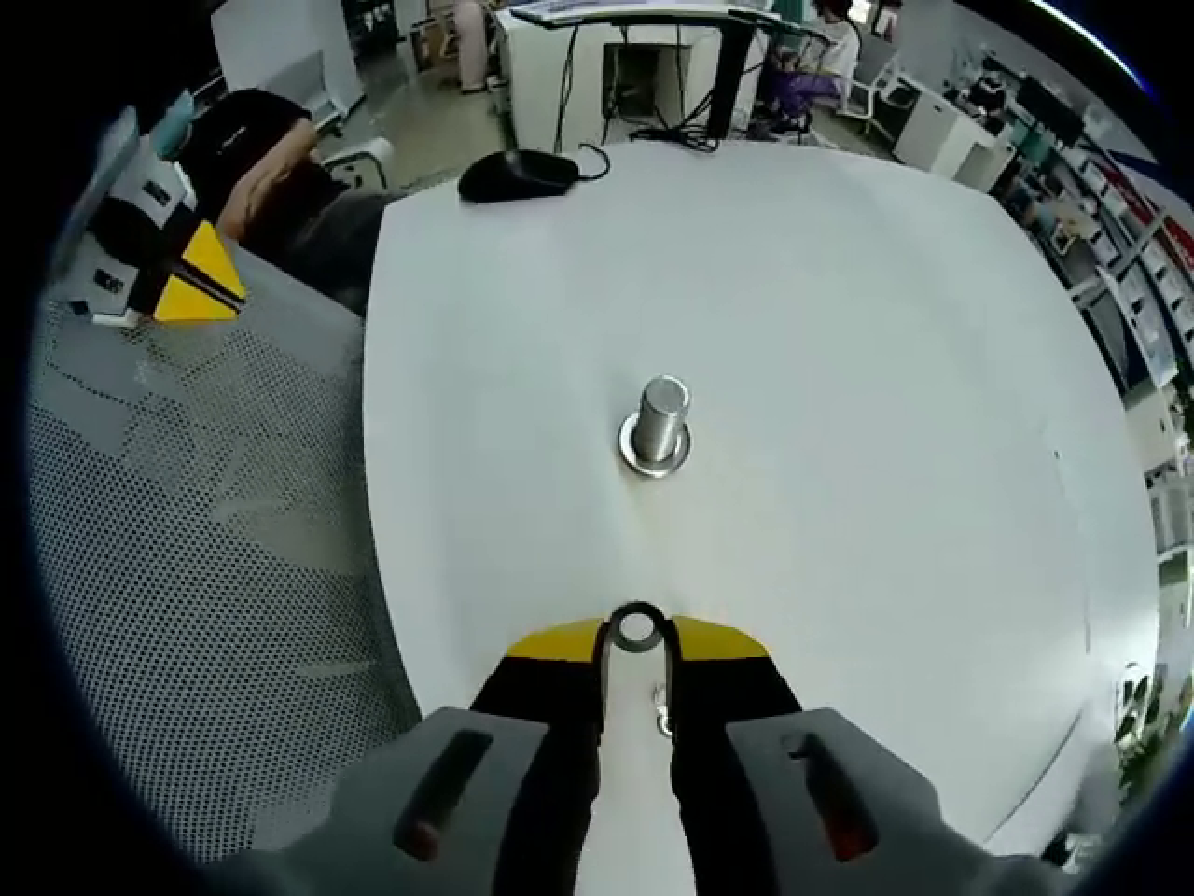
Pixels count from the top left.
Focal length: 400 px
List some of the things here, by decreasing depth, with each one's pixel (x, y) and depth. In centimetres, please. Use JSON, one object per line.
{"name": "black computer mouse", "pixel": [510, 174], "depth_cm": 26.9}
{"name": "silver metal bolt", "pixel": [653, 439], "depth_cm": 16.6}

